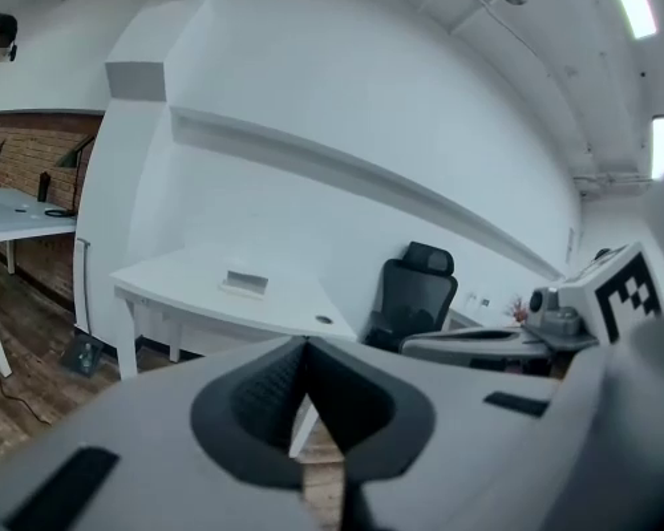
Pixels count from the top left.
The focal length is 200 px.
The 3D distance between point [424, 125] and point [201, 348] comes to 1986 millimetres.
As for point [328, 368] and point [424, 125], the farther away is point [424, 125].
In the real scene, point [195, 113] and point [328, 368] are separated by 1214 millimetres, point to point.
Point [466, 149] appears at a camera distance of 1154 millimetres.
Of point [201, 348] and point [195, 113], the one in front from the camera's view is point [195, 113].
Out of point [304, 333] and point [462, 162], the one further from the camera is point [462, 162].
